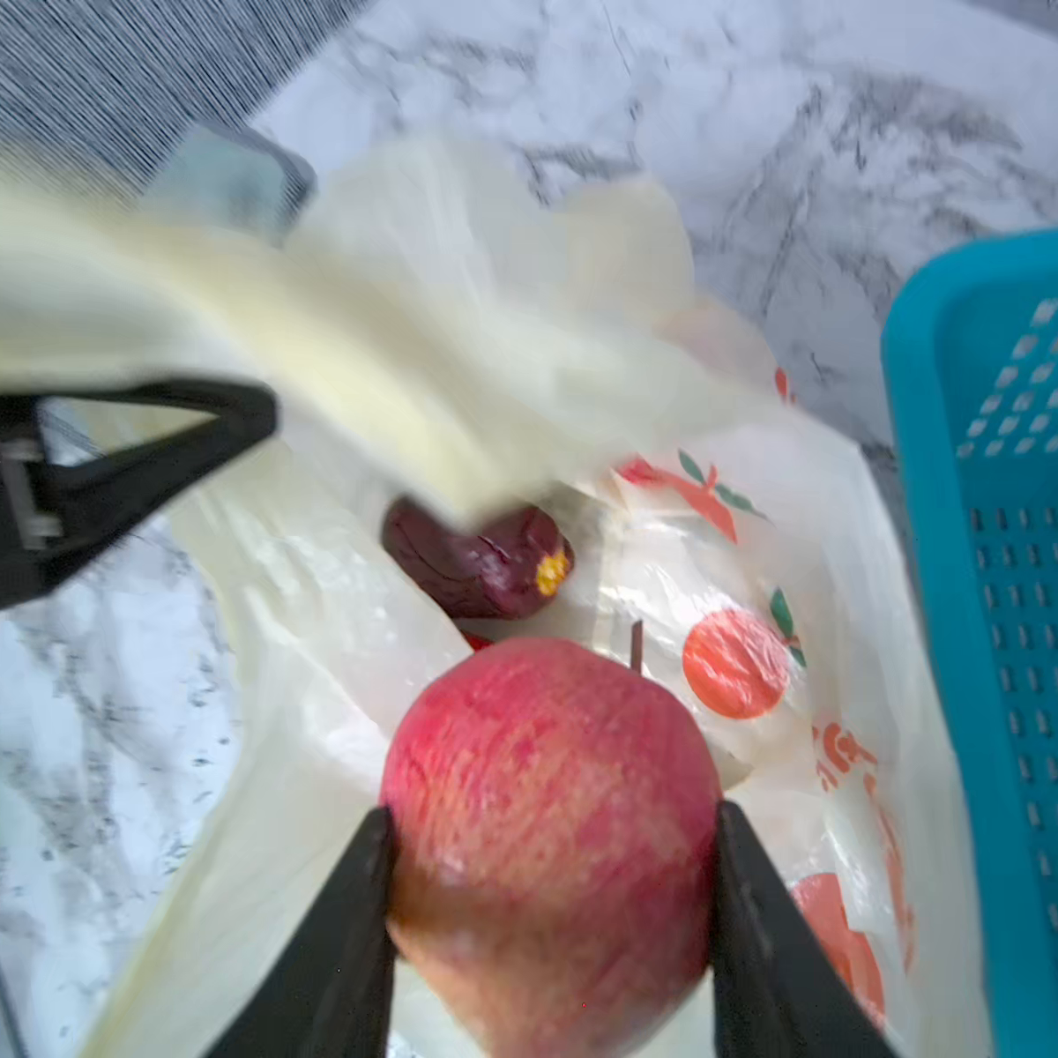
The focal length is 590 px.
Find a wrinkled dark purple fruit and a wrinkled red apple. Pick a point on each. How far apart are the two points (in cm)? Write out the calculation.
Wrinkled dark purple fruit: at (499, 570), depth ≈ 23.8 cm
Wrinkled red apple: at (552, 787), depth ≈ 8.1 cm
Offset in the image plane ≈ 2.6 cm
Depth offset = 23.8 - 8.1 = 15.7 cm
Straight-line distance = sqrt(offset in the image plane^2 + depth offset^2) = sqrt(2.6^2 + 15.7^2) = 15.9 cm
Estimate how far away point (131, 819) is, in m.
0.307
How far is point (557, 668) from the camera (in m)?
0.094
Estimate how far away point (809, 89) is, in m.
0.351
